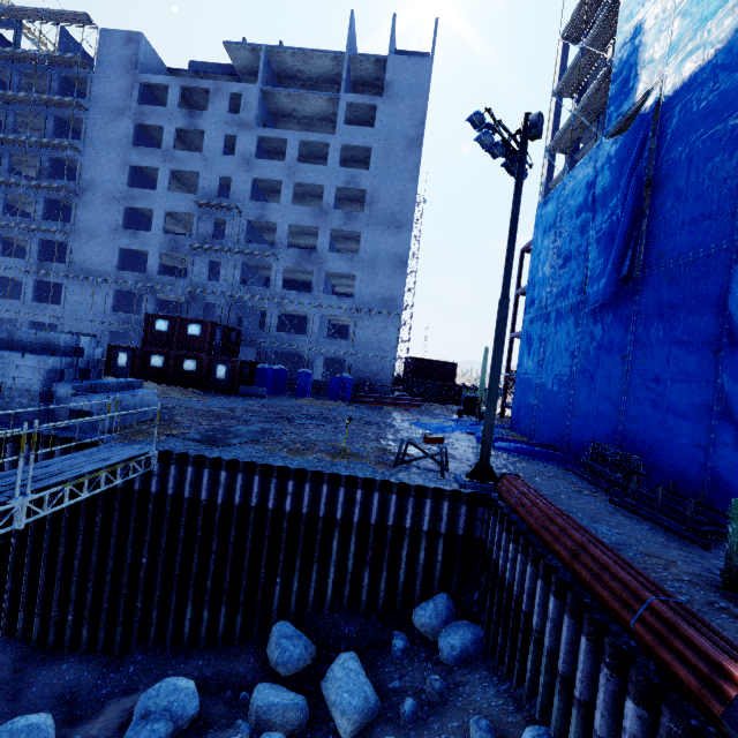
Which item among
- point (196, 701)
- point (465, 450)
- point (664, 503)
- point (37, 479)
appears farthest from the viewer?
point (465, 450)

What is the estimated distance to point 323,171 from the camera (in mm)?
34688

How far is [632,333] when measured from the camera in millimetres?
14359

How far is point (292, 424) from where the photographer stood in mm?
18094

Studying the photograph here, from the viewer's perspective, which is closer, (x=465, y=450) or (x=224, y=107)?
(x=465, y=450)

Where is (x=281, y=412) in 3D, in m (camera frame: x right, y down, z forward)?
(-5.13, 2.55, 21.75)

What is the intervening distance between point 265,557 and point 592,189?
22037 mm

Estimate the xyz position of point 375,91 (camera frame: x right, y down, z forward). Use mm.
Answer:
(670, -29287, 38969)

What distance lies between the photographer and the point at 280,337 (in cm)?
3478

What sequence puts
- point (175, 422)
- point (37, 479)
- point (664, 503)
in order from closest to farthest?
1. point (37, 479)
2. point (664, 503)
3. point (175, 422)

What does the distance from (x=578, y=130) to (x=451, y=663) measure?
29.3 meters

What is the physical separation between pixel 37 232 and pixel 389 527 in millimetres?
44469

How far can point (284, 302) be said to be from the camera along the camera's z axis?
34531 mm

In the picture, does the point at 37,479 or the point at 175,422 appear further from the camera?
the point at 175,422

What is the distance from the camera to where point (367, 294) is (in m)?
34.5

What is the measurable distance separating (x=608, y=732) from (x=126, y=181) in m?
46.3

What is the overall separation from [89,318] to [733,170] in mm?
44943

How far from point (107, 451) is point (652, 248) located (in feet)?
63.4

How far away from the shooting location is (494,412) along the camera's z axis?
36.7 feet

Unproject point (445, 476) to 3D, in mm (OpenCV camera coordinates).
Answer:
(2461, 3461, 11844)

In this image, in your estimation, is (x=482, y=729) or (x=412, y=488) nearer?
(x=482, y=729)

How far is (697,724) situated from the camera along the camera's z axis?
377 centimetres

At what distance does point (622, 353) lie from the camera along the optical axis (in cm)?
1481
